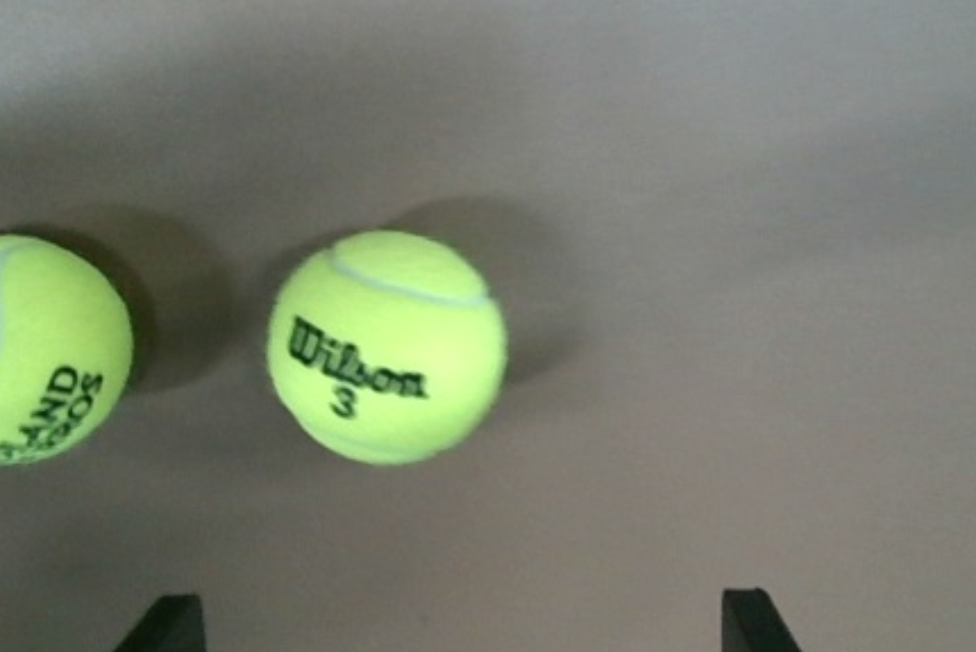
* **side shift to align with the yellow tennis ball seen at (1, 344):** left: 12.6 cm
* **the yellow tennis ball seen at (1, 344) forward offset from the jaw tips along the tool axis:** 7.2 cm
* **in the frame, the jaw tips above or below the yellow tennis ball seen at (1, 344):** below
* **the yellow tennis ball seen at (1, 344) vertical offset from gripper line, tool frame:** up: 3.7 cm
